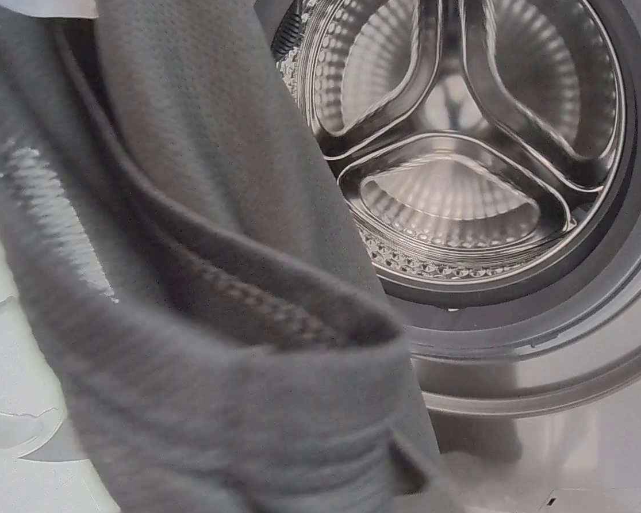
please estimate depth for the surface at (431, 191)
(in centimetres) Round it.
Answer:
46
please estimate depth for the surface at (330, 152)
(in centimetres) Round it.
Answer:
52
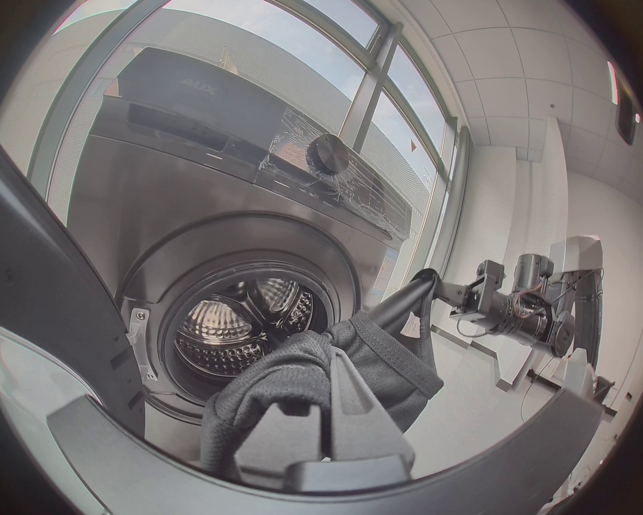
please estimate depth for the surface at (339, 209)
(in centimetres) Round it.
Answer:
27
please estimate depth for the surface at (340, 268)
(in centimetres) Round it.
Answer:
32
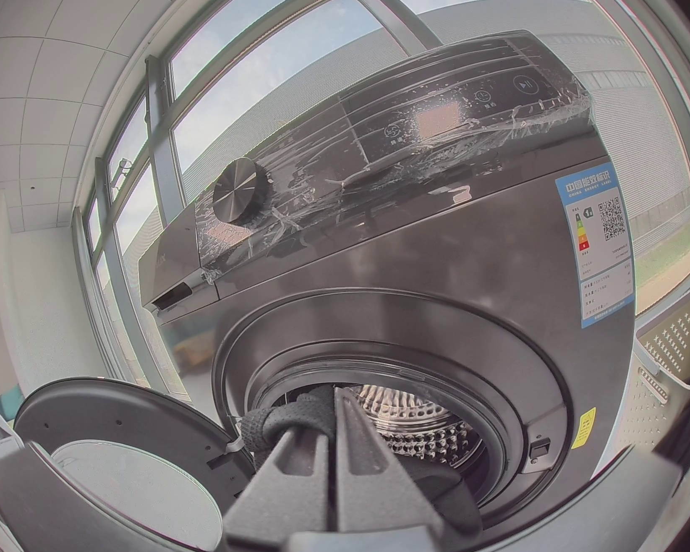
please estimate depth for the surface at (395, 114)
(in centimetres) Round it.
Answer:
13
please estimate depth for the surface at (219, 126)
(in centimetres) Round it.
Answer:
97
